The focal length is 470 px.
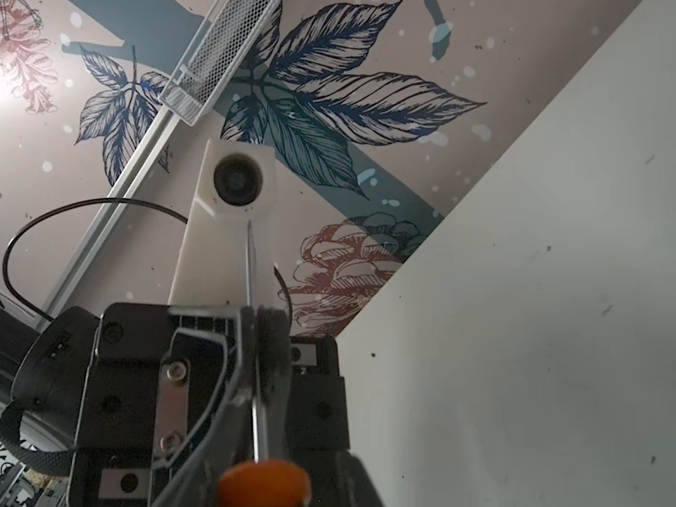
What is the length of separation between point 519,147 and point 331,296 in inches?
13.24

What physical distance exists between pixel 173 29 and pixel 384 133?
1.029 feet

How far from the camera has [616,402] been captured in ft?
0.976

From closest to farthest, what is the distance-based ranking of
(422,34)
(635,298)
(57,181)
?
(635,298) → (422,34) → (57,181)

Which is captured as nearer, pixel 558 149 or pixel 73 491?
pixel 73 491

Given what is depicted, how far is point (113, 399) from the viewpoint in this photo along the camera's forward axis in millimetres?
167

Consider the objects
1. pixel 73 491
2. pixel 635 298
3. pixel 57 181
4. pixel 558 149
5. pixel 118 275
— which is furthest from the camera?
pixel 118 275

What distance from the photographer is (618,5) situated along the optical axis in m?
0.576

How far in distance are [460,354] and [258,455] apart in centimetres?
34.5

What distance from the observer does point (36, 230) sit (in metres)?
0.697

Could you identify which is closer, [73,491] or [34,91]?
[73,491]

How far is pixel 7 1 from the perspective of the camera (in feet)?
1.840

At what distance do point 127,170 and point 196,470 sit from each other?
2.069 ft

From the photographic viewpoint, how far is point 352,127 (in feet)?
2.083

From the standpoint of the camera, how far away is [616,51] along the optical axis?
0.502 meters

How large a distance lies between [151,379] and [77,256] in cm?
61.2

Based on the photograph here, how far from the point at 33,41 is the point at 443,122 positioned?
576 millimetres

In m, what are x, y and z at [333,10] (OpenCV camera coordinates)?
(-0.007, -0.289, 0.574)

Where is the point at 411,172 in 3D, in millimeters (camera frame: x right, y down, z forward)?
(98, -108, 660)

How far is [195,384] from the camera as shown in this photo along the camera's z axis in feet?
0.525

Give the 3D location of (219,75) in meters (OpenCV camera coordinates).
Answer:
(-0.151, -0.210, 0.559)

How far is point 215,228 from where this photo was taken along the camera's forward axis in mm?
200

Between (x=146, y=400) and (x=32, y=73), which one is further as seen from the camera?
(x=32, y=73)
